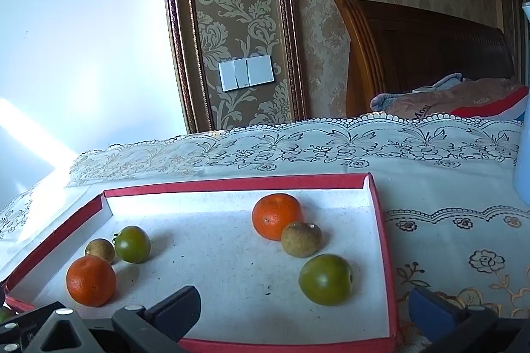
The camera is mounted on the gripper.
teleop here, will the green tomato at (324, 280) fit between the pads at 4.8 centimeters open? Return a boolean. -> true
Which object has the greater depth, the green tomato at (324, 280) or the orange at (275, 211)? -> the orange
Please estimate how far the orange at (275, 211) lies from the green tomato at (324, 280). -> 8.8 centimeters
